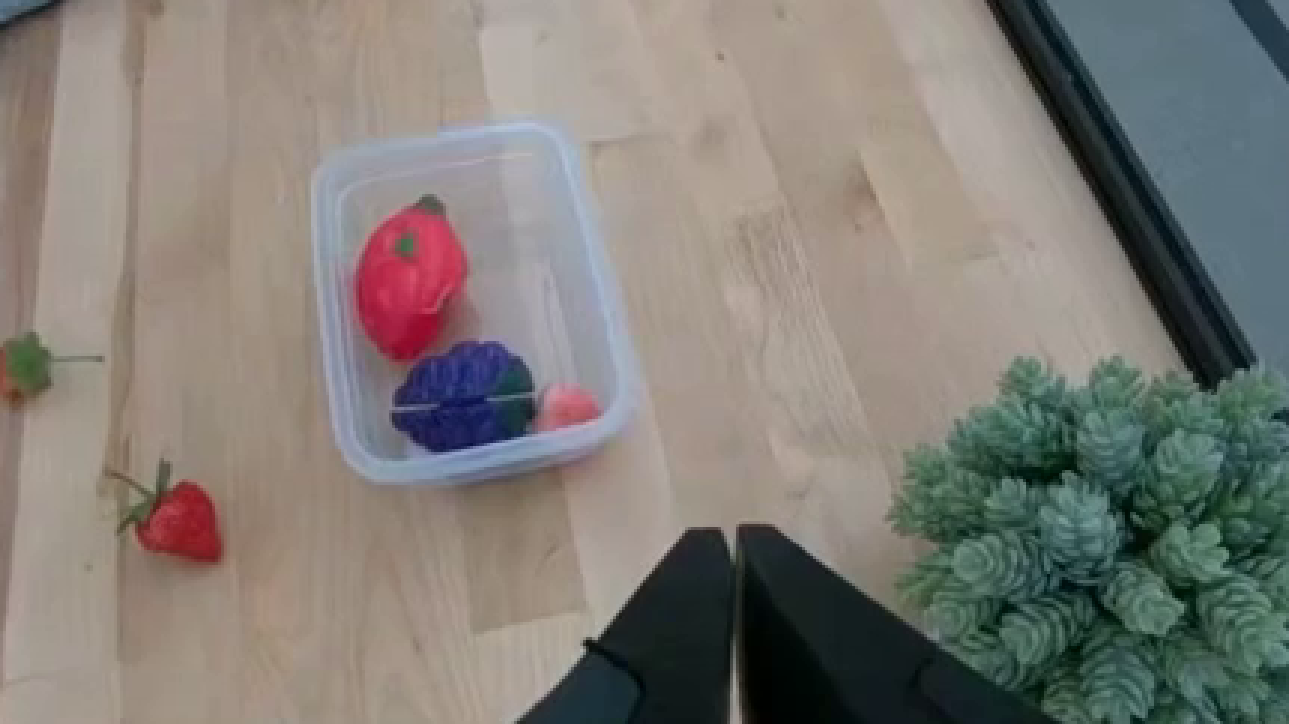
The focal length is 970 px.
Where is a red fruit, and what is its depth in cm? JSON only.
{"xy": [411, 270], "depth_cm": 42.2}
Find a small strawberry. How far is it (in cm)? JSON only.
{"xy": [171, 516], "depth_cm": 38.8}
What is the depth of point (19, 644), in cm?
38.9
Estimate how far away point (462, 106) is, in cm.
52.9
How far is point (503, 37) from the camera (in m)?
0.554
